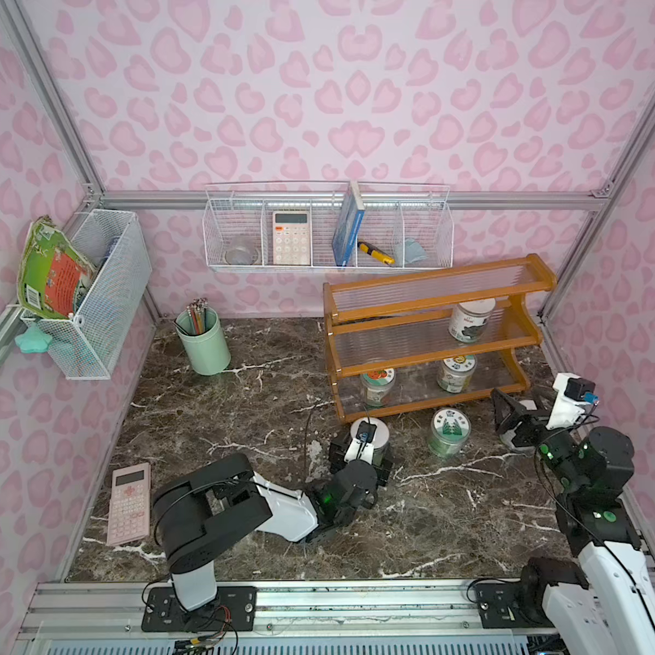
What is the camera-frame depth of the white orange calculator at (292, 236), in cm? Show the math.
Edges: (292, 209), (292, 263)
True size ~ 12.5 cm
Size in pixels = 263 - 209 = 54 px
Focal length ~ 410 px
Distance = focal length * true size / size in pixels = 410 * 12.5 / 54 = 94.9 cm
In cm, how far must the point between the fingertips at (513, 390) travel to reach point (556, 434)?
11.9
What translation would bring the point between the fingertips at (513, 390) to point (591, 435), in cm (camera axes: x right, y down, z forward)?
2.7, 4.4, -18.3
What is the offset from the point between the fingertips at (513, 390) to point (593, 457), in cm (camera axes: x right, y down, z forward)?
2.2, 7.2, -19.4
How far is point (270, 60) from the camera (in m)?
0.787
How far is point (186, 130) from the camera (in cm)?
87.4
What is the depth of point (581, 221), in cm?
104.2
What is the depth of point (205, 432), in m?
0.988
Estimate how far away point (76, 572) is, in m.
0.794
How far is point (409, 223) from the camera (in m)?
1.010
